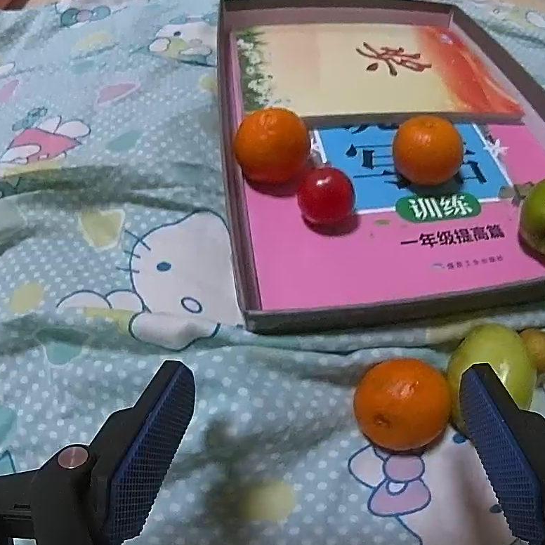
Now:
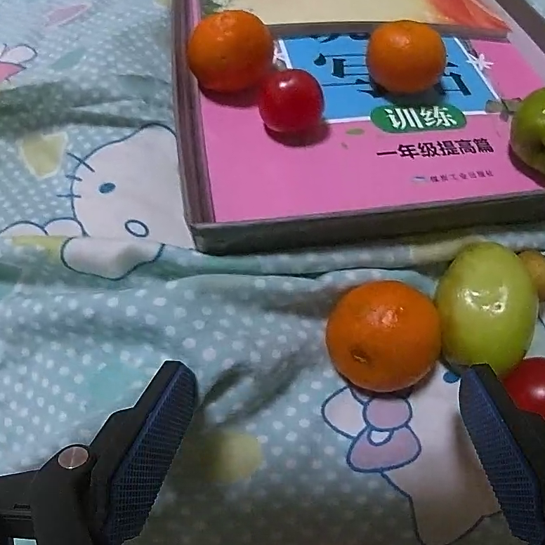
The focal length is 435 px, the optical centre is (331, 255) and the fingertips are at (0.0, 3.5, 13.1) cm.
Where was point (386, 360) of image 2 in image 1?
[403, 425]
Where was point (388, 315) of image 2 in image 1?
[405, 388]
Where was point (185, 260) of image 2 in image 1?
[237, 338]
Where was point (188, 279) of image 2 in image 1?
[239, 347]
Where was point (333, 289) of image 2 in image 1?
[360, 365]
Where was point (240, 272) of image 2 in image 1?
[283, 347]
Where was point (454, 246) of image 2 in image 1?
[465, 327]
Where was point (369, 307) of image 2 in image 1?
[390, 381]
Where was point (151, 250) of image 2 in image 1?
[208, 328]
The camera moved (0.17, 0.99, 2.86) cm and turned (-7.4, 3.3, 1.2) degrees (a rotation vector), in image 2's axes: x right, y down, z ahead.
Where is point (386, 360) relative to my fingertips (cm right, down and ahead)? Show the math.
Match in image 1: (403, 425)
Lens distortion: too large to triangulate
Depth ≈ 13.0 cm
Right of the camera = (x - centre x) × depth / focal length = (386 - 331) × 13.0 / 435 = 1.6 cm
Down from the camera = (y - centre y) × depth / focal length = (360 - 255) × 13.0 / 435 = 3.1 cm
Offset = (right, down, depth) - fingertips = (1.6, 3.1, 13.0) - (0.0, 3.5, 13.1) = (1.6, -0.4, -0.1) cm
Would the fingertips close on that exact spot? yes
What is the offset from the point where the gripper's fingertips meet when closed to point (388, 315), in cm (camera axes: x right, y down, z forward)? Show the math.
Match in image 1: (405, 388)
Lens distortion: too large to triangulate
Depth ≈ 13.2 cm
Right of the camera = (x - centre x) × depth / focal length = (388 - 331) × 13.2 / 435 = 1.7 cm
Down from the camera = (y - centre y) × depth / focal length = (315 - 255) × 13.2 / 435 = 1.8 cm
Offset = (right, down, depth) - fingertips = (1.7, 1.8, 13.2) - (0.0, 3.5, 13.1) = (1.7, -1.7, 0.1) cm
Would the fingertips close on that exact spot? maybe
